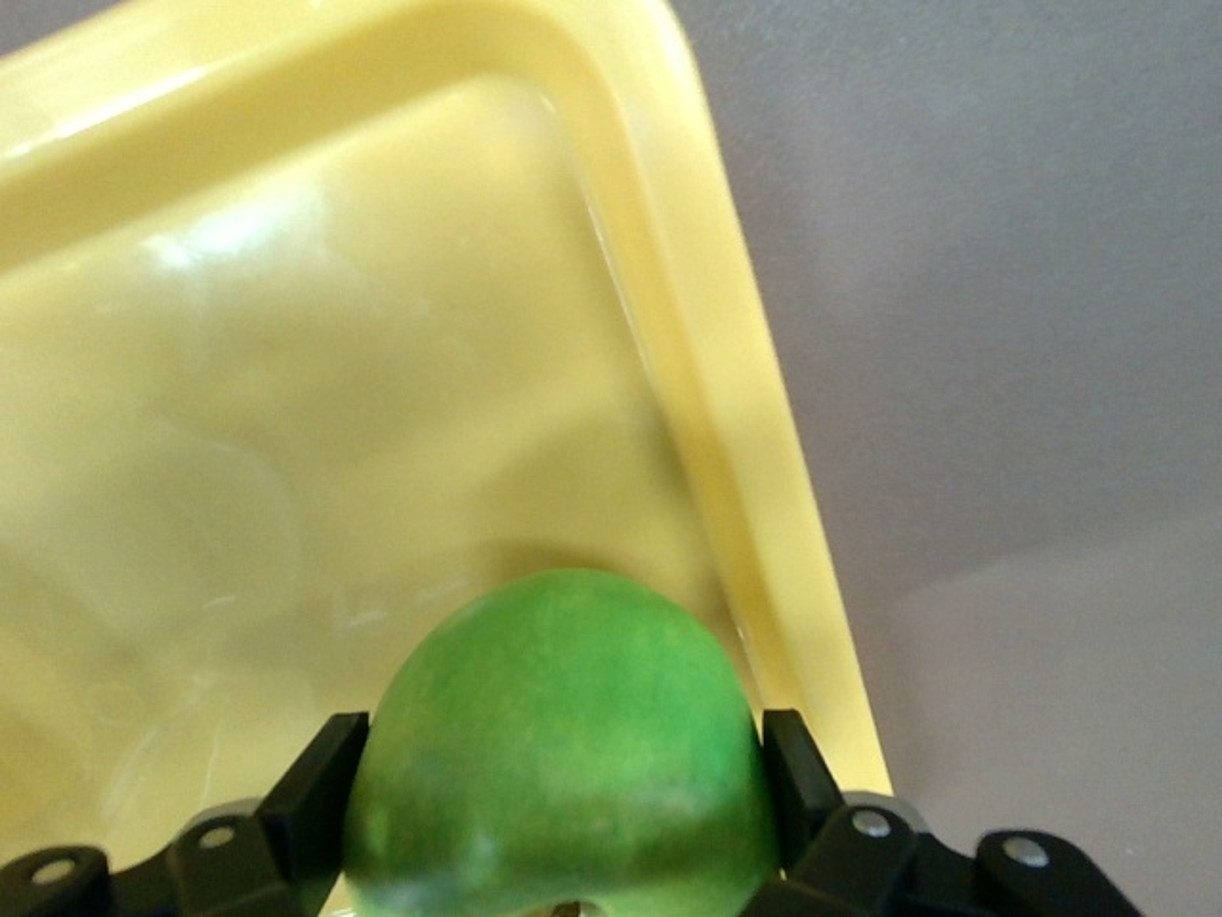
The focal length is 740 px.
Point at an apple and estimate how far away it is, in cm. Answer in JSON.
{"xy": [562, 763], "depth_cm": 11.6}
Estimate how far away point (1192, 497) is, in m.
0.18
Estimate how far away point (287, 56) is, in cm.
11.5
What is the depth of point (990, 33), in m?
0.14
